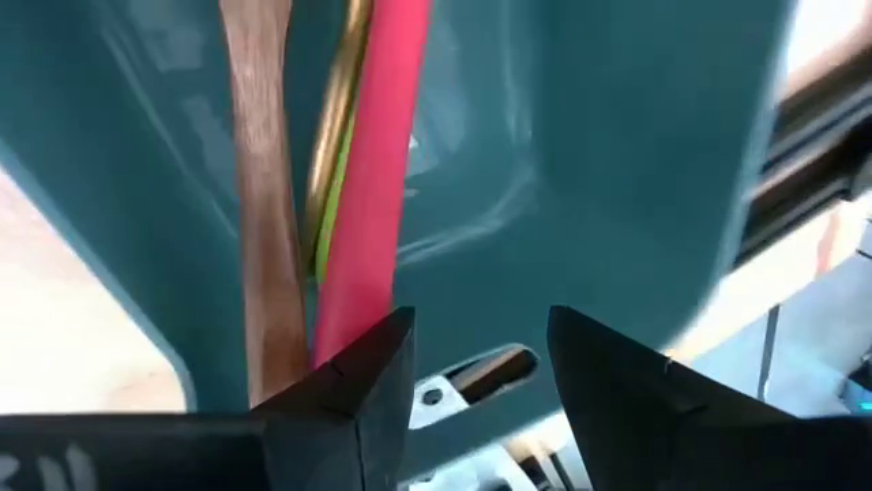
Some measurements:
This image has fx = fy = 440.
Direction to move the gripper sideways, toward the red utensil at (375, 164): left.
Decreasing the gripper's distance from the gold spoon handle at (342, 96) requires a lateral move to the left.
Direction to move the gripper sideways, toward the wooden spoon at (266, 192): left.
